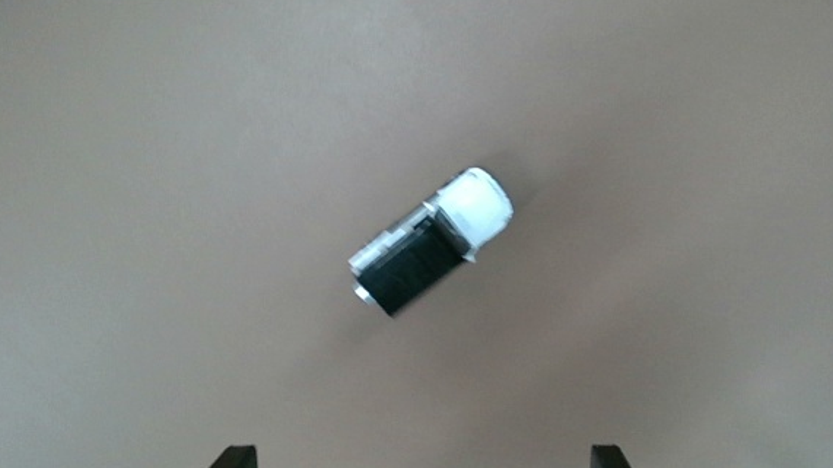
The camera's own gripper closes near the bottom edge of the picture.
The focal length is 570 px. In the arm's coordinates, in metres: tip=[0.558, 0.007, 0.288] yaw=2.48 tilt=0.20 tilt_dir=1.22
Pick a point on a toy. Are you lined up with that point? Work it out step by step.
Toy: pixel (429, 242)
Where the gripper would land: (424, 239)
Error right in the picture: about 0.003 m
Error up in the picture: about -0.003 m
Picture right, in the arm's axes = (cos(yaw), sin(yaw)) = (cos(2.48), sin(2.48)) = (-0.789, 0.614)
Picture up, in the arm's axes = (-sin(yaw), cos(yaw)) = (-0.614, -0.789)
Move = error right * picture right + error up * picture up = 0.003 * (-0.789, 0.614) + (-0.003) * (-0.614, -0.789) = (-0.001, 0.004) m
New position = tip + move = (0.558, 0.007) + (-0.001, 0.004) = (0.557, 0.011) m
Length of the move = sqrt((-0.001)^2 + 0.004^2) = 0.004 m
Lined up (within 0.02 m)? 0.004 < 0.02, so yes
